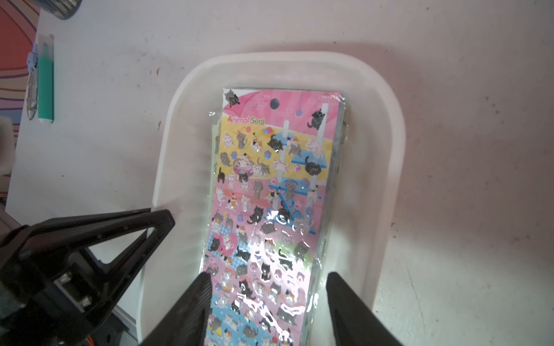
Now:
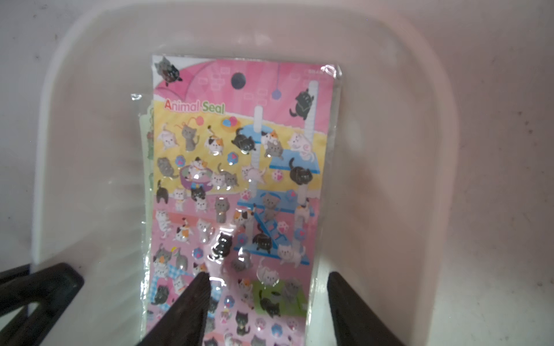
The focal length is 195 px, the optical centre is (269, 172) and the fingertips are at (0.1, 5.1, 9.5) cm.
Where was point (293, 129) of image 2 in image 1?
[309, 136]
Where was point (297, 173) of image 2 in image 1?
[310, 167]
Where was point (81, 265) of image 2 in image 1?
[174, 213]
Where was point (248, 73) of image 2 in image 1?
[281, 98]
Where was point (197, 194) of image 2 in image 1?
[243, 178]
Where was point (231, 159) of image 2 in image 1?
[266, 155]
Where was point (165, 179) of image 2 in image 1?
[224, 167]
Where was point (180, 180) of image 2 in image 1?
[233, 168]
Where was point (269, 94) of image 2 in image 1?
[294, 112]
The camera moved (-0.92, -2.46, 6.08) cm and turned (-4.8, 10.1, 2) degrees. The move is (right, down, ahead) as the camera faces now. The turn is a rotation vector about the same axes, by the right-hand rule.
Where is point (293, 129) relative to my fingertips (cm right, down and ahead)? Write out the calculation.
Same point in image 1: (309, 136)
Lens distortion: small
With the camera's turn undone = (309, 136) rotated by (4.8, -10.1, -2) degrees = (273, 119)
Disparity in x = 273 - 293 = -20 px
Pixels from centre = 273 - 269 = 4 px
Depth = (focal length · move right - pixels from centre · move ahead) / disparity = (195 · (-0.92) - 4 · 6.08) / (-20) = (-179.4 - 24.32) / (-20) = -203.72 / (-20) = 10.2 cm
Right of the camera ≈ 1.2 cm
Down from the camera ≈ -2.1 cm
Offset = (right, down, depth) - fingertips = (1.2, -2.1, 10.2) - (0.1, 5.1, 9.5) = (1.1, -7.2, 0.7) cm
Between the fingers? no
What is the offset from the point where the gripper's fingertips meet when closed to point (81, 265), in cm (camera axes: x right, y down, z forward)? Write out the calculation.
Same point in image 1: (174, 213)
Lens distortion: small
With the camera's turn undone = (174, 213) rotated by (4.8, -10.1, -2) degrees = (130, 204)
Disparity in y = 204 - 265 = -61 px
Pixels from centre = 204 - 172 = 32 px
Depth = (focal length · move down - pixels from centre · move ahead) / disparity = (195 · (-2.46) - 32 · 6.08) / (-61) = (-479.7 - 194.56) / (-61) = -674.26 / (-61) = 11.1 cm
Right of the camera ≈ -10.8 cm
Down from the camera ≈ 4.9 cm
Offset = (right, down, depth) - fingertips = (-10.8, 4.9, 11.1) - (0.1, 5.1, 9.5) = (-10.9, -0.2, 1.6) cm
Between the fingers? no
